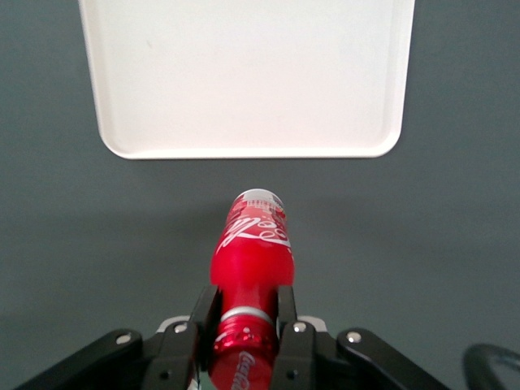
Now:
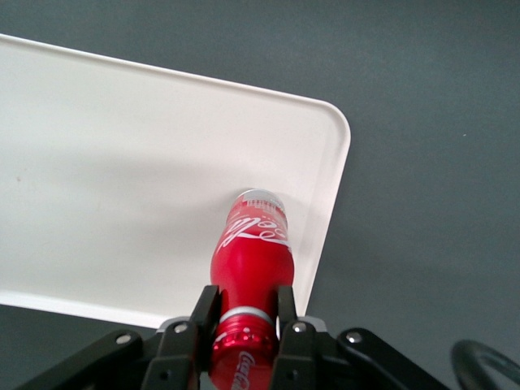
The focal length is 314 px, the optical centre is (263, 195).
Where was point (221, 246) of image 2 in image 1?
moved
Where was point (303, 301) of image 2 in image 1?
[398, 95]
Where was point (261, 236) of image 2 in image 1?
moved
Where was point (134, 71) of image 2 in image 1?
out of view
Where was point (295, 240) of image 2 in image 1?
[383, 33]
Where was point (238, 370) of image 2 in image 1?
moved
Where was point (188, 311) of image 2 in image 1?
[296, 127]
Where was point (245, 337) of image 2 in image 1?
moved
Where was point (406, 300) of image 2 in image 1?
[496, 76]
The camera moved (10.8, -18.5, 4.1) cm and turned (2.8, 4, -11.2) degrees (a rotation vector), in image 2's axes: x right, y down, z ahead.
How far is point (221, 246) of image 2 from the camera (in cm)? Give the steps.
In image 1: it moved, so can't triangulate
Depth ≈ 18.6 cm
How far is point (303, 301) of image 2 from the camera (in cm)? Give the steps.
In image 1: (398, 95)
Lens distortion: small
Corrected for the turn = (398, 95) rotated by (-2.8, -4, 11.2) degrees = (386, 139)
Parallax in y = 139 - 301 = -162 px
Pixels from centre = 139 - 195 = -56 px
Depth = (focal length × move down - pixels from centre × move ahead) / parallax = (314 × (-18.5) - (-56) × 4.1) / (-162) = (-5809 - (-229.6)) / (-162) = -5579.4 / (-162) = 34.4 cm
